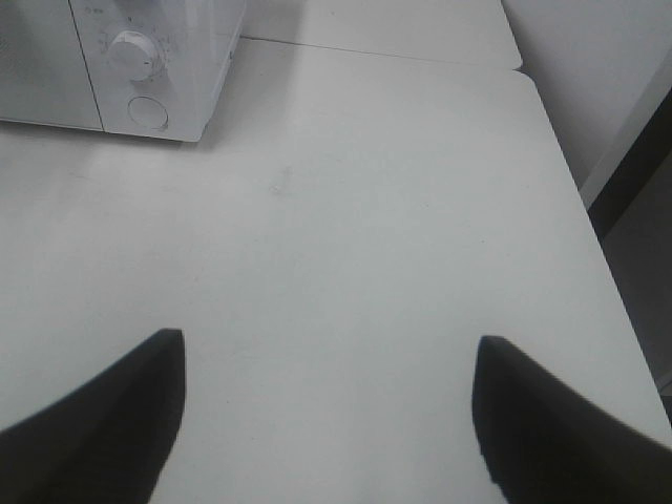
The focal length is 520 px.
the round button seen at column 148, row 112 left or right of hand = left
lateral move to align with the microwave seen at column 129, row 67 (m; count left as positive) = 0.165
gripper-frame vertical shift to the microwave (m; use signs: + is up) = 0.043
